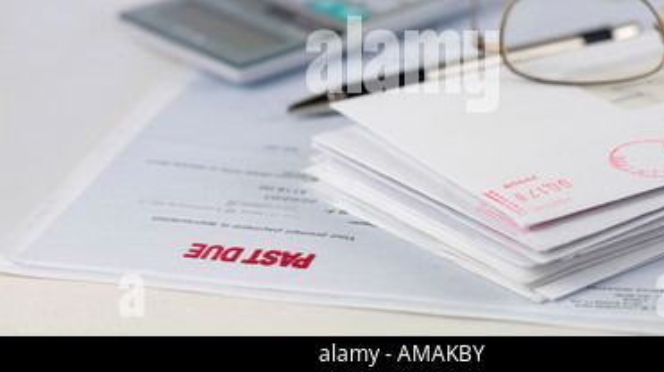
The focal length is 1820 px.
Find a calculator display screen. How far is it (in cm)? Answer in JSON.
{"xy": [221, 27], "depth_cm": 61.6}
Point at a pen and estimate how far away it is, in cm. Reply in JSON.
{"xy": [460, 67], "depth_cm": 55.1}
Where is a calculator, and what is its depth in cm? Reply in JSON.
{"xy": [303, 6], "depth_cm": 63.2}
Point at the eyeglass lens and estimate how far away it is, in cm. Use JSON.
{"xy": [582, 36], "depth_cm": 57.4}
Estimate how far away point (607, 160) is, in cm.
48.7
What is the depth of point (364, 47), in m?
0.624
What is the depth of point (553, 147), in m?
0.495
